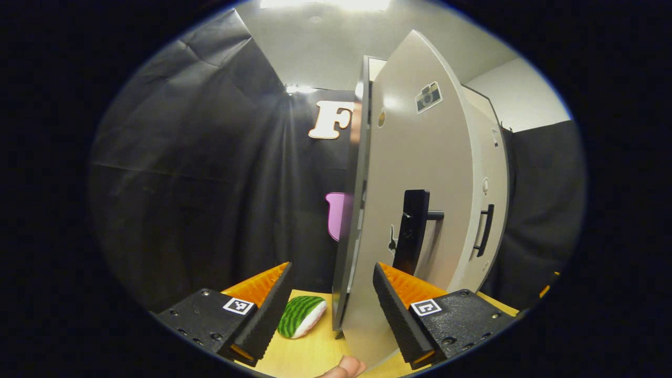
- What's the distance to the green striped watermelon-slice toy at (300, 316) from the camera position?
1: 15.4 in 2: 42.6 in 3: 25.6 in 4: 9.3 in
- 1
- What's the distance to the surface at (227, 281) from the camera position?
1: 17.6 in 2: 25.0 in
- 1
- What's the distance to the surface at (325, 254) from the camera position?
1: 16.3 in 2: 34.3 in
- 2
